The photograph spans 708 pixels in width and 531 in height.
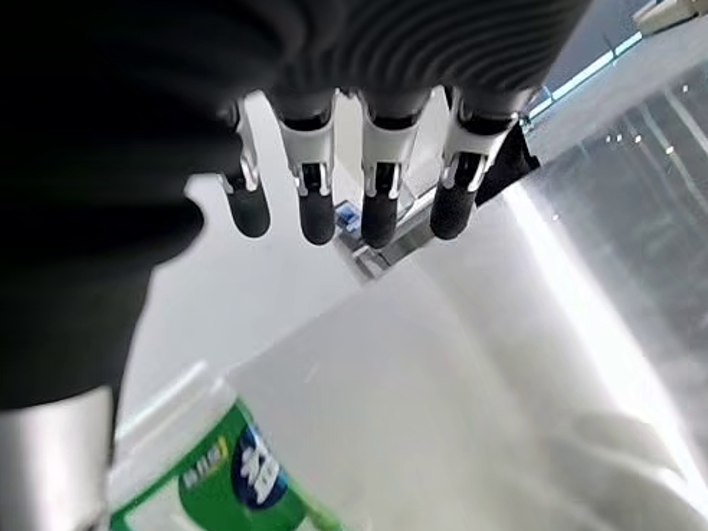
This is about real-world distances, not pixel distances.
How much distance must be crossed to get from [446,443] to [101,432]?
8.68 inches

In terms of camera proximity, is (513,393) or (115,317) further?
(513,393)

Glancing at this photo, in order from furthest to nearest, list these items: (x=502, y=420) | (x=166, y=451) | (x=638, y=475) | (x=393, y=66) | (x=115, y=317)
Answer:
(x=502, y=420)
(x=638, y=475)
(x=166, y=451)
(x=393, y=66)
(x=115, y=317)

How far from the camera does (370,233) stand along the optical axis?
0.18 m

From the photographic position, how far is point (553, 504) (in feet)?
0.60

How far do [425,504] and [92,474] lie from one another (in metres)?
0.20

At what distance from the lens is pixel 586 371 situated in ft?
0.77

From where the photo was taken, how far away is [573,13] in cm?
7.1

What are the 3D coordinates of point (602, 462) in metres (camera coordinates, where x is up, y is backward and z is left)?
(-0.083, -0.186, -0.104)

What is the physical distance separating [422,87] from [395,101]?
39mm

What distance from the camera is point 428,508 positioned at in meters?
0.22

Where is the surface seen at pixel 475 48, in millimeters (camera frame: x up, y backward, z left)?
(33, -74, -19)

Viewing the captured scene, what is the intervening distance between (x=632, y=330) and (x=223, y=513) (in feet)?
0.73

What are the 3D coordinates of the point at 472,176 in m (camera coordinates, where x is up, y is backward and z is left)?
(0.028, -0.150, -0.038)

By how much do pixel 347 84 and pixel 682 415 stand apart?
7.64 inches

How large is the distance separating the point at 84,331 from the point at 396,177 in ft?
0.42

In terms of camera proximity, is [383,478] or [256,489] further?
[383,478]

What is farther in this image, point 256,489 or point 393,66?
point 256,489

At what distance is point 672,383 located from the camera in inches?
7.87

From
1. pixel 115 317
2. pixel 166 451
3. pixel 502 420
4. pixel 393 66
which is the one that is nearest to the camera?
pixel 115 317

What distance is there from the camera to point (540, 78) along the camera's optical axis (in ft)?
0.28

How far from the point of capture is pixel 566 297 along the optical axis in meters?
0.29

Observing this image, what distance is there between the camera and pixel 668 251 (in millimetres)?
277
